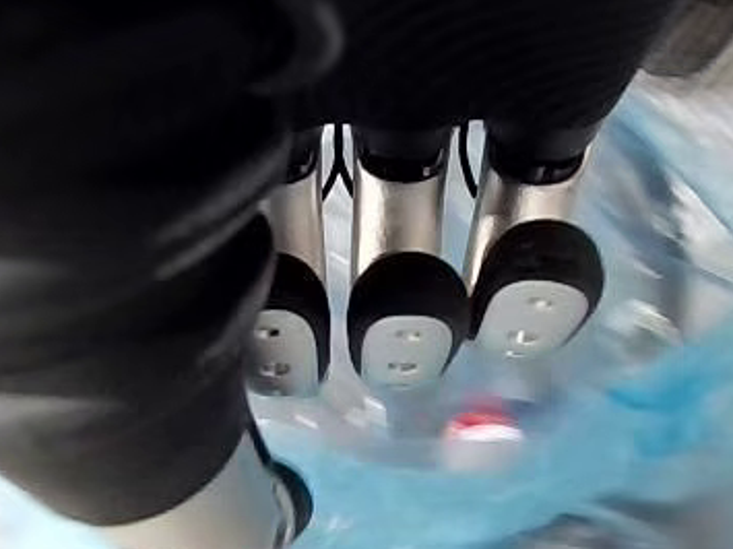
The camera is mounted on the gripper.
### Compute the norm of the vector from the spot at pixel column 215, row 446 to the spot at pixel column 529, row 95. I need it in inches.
That's roughly 2 in.

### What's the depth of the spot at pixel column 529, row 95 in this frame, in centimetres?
The depth is 8 cm.

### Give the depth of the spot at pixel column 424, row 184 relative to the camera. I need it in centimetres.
It's roughly 11 cm from the lens.

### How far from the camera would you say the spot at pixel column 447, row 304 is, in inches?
That's 4 in.

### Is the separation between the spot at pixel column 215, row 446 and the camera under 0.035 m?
no

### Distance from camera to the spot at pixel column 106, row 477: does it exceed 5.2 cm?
yes

